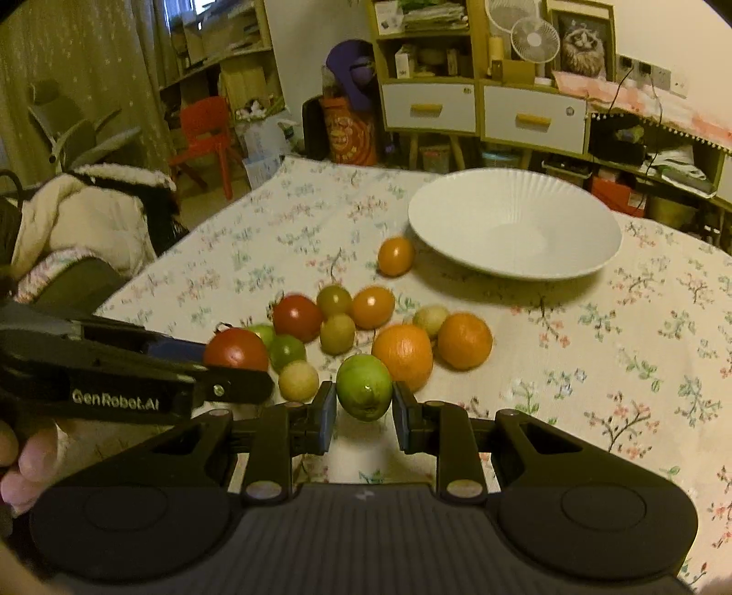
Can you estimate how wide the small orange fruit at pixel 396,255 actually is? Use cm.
Around 3.4 cm
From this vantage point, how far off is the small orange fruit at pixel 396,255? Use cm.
Around 29.4 cm
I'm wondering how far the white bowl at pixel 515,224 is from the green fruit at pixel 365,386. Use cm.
Around 28.2 cm
